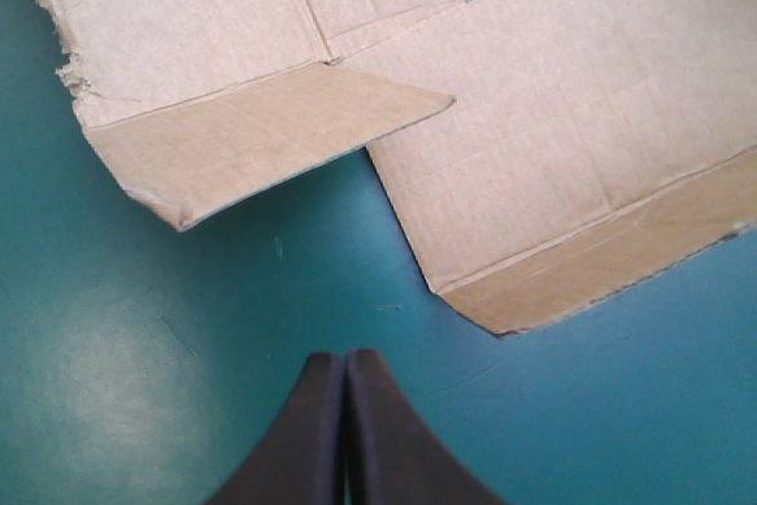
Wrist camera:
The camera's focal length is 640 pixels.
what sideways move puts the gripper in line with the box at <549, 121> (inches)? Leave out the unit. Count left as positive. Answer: -3.2
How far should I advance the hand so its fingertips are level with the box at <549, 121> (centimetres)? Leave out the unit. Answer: 14.6
